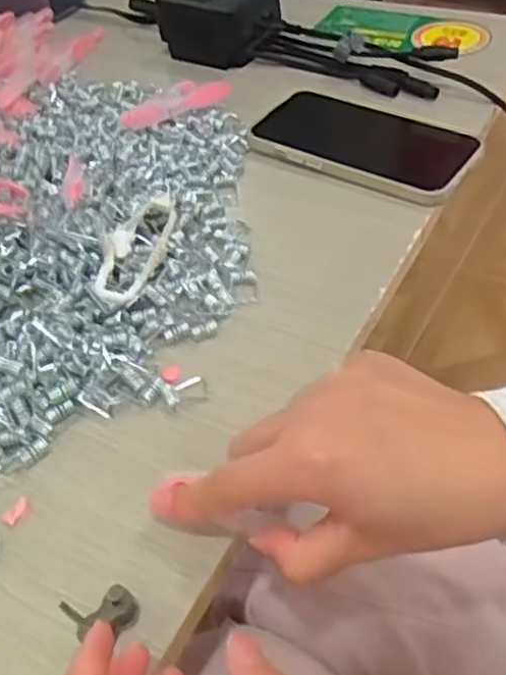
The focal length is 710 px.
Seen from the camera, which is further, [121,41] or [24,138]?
[121,41]

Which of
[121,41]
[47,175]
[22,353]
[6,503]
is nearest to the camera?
[6,503]

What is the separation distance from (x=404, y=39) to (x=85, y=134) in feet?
0.908

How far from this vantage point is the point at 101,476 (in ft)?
1.053

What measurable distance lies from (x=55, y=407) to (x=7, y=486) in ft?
0.138

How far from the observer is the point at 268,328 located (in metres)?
0.375

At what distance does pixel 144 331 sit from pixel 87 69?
1.072 feet

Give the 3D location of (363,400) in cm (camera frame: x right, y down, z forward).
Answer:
(4.1, 2.3, 26.1)

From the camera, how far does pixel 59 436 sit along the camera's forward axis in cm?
33.6

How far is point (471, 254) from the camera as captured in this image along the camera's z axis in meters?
1.391

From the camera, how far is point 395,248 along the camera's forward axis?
0.409 meters

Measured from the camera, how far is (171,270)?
1.310 feet

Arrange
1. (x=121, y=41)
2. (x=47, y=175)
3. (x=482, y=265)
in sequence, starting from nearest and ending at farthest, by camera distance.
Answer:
(x=47, y=175) → (x=121, y=41) → (x=482, y=265)

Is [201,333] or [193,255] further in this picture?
[193,255]

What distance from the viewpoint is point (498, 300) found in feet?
4.426

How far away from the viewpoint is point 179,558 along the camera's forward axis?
0.290m

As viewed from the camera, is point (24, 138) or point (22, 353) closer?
point (22, 353)

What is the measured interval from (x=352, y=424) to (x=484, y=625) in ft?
0.511

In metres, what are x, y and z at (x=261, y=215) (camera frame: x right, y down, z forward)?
(0.005, -0.075, 0.440)

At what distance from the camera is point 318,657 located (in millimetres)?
342

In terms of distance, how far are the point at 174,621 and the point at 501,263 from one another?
125.6 centimetres

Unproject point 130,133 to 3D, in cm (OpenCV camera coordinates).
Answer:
(-8.5, -14.2, 49.8)

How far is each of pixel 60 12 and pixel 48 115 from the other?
0.729 ft
